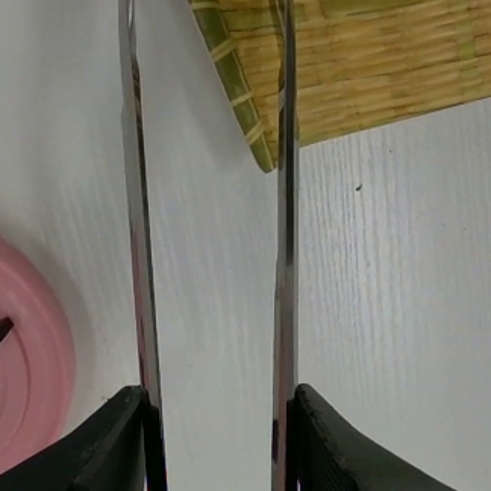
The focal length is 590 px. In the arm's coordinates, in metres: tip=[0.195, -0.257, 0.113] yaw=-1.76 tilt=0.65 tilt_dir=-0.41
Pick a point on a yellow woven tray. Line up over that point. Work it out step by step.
Yellow woven tray: pixel (405, 38)
Spot straight below the gripper: (178, 312)
Offset right in the picture ≈ 0.080 m
Offset up in the picture ≈ 0.102 m
Picture right, in the arm's axes = (cos(yaw), sin(yaw)) = (cos(-1.76), sin(-1.76)) = (-0.188, -0.982)
Picture up, in the arm's axes = (-sin(yaw), cos(yaw)) = (0.982, -0.188)
Move = offset right × picture right + offset up × picture up = 0.080 × (-0.188, -0.982) + 0.102 × (0.982, -0.188) = (0.085, -0.098) m
New position = tip + move = (0.195, -0.257) + (0.085, -0.098) = (0.280, -0.355) m
Distance to move = √(0.085² + (-0.098)²) = 0.130 m
Lined up to begin with (within 0.02 m)? 0.130 ≥ 0.02, so no
